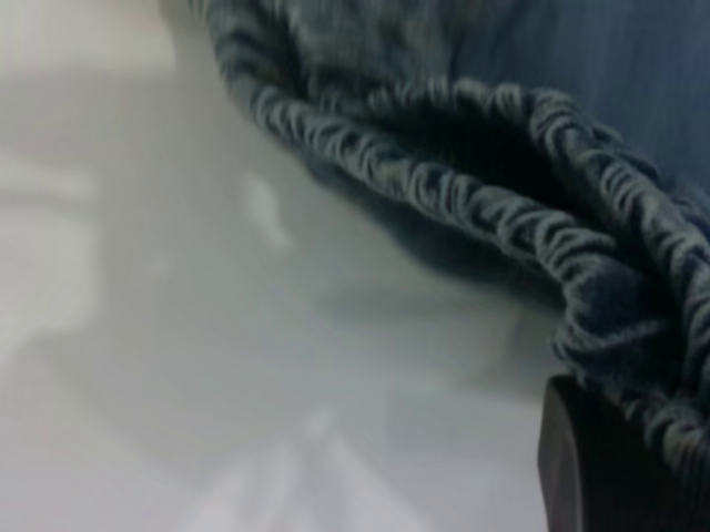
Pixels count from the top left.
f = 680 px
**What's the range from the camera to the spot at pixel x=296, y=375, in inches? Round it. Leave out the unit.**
9

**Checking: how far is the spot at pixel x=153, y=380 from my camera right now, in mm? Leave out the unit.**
200

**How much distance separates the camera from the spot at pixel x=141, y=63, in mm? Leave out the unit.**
196

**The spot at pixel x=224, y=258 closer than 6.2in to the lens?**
No

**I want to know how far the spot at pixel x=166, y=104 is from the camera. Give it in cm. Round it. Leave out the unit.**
20

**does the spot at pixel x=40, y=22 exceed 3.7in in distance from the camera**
Yes

